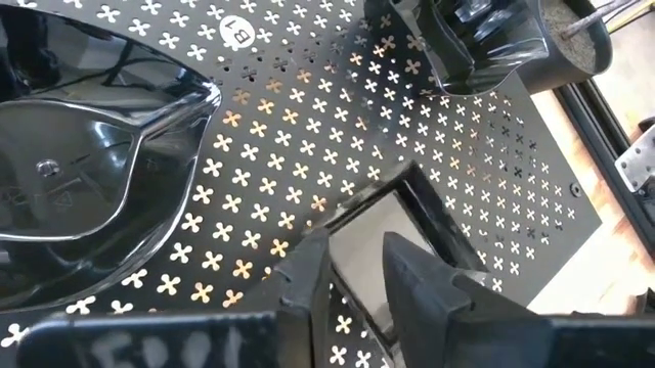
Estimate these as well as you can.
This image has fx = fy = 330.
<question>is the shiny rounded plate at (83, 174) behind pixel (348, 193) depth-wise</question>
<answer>no</answer>
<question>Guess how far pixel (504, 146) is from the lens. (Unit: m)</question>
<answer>0.19 m</answer>
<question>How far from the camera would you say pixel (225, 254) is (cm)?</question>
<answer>12 cm</answer>
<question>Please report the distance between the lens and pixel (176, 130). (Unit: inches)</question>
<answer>5 in</answer>
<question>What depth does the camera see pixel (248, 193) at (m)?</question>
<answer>0.13 m</answer>
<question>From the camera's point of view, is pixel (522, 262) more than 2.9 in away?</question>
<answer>yes</answer>
